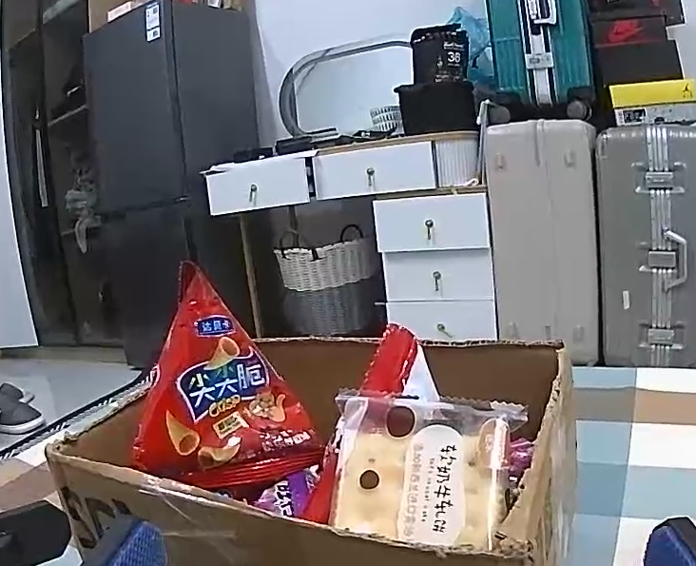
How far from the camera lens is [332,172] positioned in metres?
1.795

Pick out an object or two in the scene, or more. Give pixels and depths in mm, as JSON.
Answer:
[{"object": "chip bag", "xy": [215, 409], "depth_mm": 229}]

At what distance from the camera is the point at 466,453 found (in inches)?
7.37

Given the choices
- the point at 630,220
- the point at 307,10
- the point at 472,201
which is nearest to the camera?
the point at 630,220

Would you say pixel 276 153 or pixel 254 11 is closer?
pixel 276 153

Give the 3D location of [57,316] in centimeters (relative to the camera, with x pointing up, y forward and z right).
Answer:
(-12.7, 273.5, -149.3)

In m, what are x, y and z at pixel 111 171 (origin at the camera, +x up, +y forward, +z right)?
(0.473, 2.228, -0.965)

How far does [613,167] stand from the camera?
1.404 metres

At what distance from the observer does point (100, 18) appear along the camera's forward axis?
215.7cm

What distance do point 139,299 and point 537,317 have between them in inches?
61.43

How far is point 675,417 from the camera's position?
37.7 cm

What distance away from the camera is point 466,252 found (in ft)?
5.466

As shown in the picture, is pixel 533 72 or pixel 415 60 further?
pixel 415 60

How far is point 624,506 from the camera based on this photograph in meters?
0.285

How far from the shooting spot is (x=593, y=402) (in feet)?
1.405

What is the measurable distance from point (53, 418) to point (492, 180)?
171.9 cm

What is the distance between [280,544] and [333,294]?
5.774 feet

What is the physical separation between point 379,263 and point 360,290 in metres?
0.123
